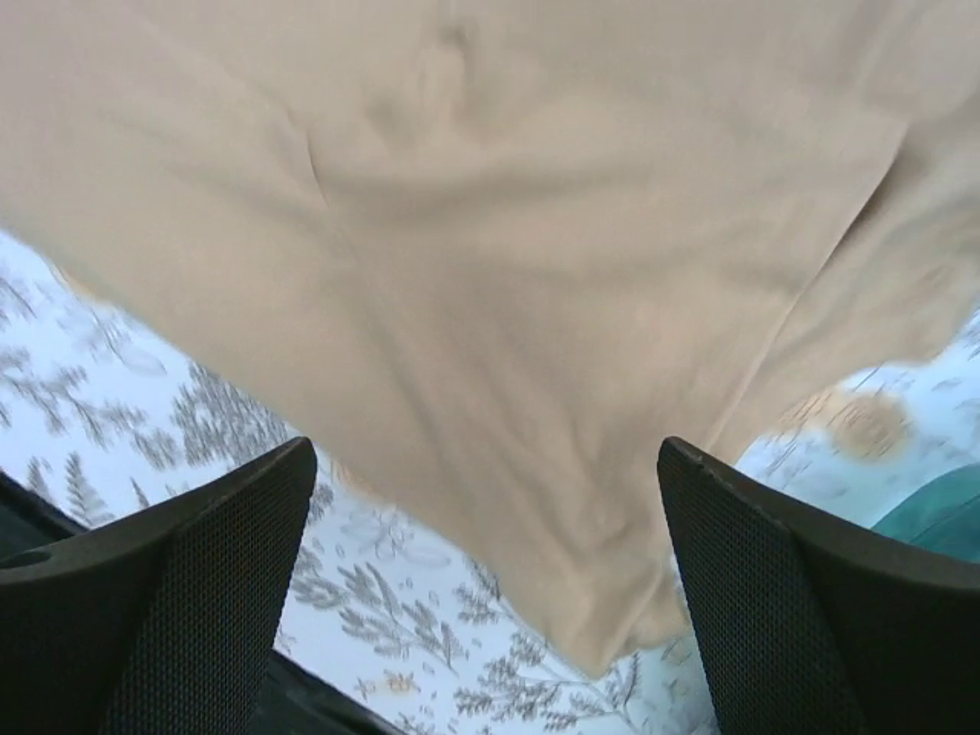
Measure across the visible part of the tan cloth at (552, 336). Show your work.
Real span ≈ 32.2 cm
Endpoints: (164, 336), (948, 336)
Span in pixels = 948 - 164 = 784 px
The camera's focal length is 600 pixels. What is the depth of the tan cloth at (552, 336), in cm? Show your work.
Distance = focal length × real span / span in pixels = 600 × 32.2 / 784 = 24.6 cm
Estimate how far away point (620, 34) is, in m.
0.22
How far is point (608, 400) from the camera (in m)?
0.25
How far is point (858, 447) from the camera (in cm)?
24.7
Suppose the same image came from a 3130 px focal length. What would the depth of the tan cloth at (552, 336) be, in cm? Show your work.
Distance = focal length × real span / span in pixels = 3130 × 32.2 / 784 = 128.6 cm
